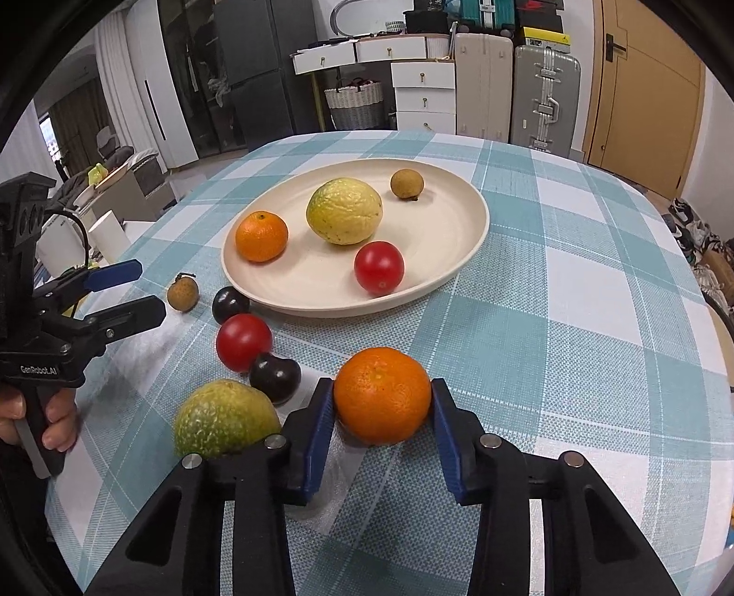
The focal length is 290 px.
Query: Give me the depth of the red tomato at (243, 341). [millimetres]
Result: About 149 millimetres
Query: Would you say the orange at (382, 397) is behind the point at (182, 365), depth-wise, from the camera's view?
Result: No
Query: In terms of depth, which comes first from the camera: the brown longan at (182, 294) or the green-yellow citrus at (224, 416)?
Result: The green-yellow citrus
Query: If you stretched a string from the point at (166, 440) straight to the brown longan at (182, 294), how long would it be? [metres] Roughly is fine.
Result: About 0.12 metres
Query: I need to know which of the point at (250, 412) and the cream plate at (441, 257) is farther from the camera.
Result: The cream plate at (441, 257)
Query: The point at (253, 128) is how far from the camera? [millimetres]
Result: About 1945 millimetres
